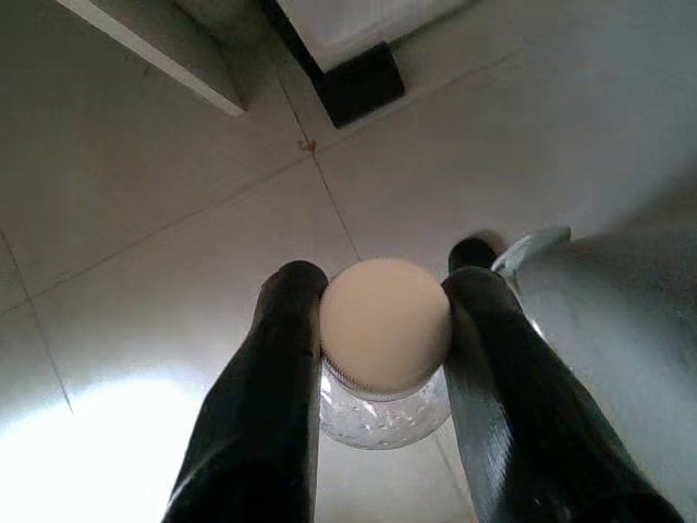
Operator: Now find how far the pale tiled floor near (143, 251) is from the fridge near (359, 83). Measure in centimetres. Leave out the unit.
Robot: 41.6
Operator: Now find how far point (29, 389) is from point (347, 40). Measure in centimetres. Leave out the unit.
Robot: 75.2
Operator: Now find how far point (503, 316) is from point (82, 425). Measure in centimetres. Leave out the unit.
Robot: 84.7
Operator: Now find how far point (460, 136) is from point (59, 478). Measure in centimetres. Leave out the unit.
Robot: 85.0
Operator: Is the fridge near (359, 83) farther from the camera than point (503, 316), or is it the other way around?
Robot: fridge near (359, 83)
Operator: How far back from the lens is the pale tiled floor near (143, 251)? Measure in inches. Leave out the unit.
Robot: 27.2
